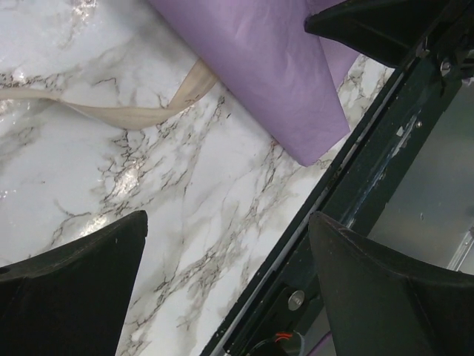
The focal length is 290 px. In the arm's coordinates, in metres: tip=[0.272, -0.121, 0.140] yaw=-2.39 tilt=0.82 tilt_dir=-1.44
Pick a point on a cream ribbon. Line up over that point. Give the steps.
Cream ribbon: at (200, 81)
Where the gripper would land: (156, 174)
Offset right in the picture ≈ 0.044 m
Offset up in the picture ≈ 0.079 m
Picture right, in the arm's axes = (cos(yaw), sin(yaw)) = (cos(-2.39), sin(-2.39)) = (-0.731, -0.683)
Picture up, in the arm's axes = (-sin(yaw), cos(yaw)) = (0.683, -0.731)
Move = offset right · picture right + offset up · picture up = 0.044 · (-0.731, -0.683) + 0.079 · (0.683, -0.731) = (0.022, -0.088) m
Target = tip + move = (0.272, -0.121) + (0.022, -0.088) = (0.294, -0.209) m
Distance to move = √(0.022² + (-0.088)²) = 0.091 m
Already lined up (within 0.02 m)? 0.091 ≥ 0.02, so no
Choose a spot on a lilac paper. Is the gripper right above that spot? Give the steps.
Lilac paper: at (254, 42)
Where the gripper would land: (156, 174)
Offset right in the picture ≈ 0.065 m
Offset up in the picture ≈ 0.103 m
Picture right, in the arm's axes = (cos(yaw), sin(yaw)) = (cos(-2.39), sin(-2.39)) = (-0.731, -0.683)
Picture up, in the arm's axes = (-sin(yaw), cos(yaw)) = (0.683, -0.731)
Move = offset right · picture right + offset up · picture up = 0.065 · (-0.731, -0.683) + 0.103 · (0.683, -0.731) = (0.023, -0.120) m
Target = tip + move = (0.272, -0.121) + (0.023, -0.120) = (0.295, -0.241) m
Distance to move = √(0.023² + (-0.120)²) = 0.122 m
Lined up (within 0.02 m)? 0.122 ≥ 0.02, so no
